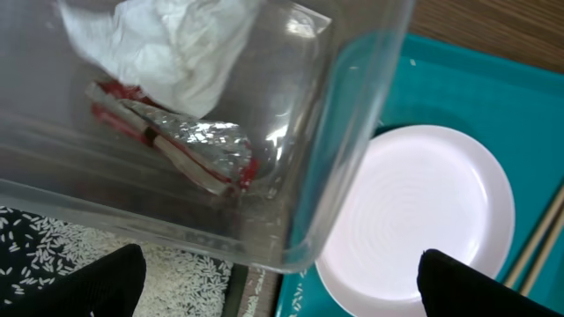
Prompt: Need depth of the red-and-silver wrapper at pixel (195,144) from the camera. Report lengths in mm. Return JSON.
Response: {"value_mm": 214}

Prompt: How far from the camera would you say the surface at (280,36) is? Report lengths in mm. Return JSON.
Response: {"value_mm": 233}

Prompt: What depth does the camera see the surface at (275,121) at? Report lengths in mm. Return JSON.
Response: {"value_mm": 242}

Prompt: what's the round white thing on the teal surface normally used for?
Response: It looks like a plate, normally used for serving food.

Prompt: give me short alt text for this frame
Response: Wrist-camera view of a clear plastic bin holding crumpled trash, beside a white plate on a teal surface.

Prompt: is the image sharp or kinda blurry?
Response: It's a bit soft and blurry overall.

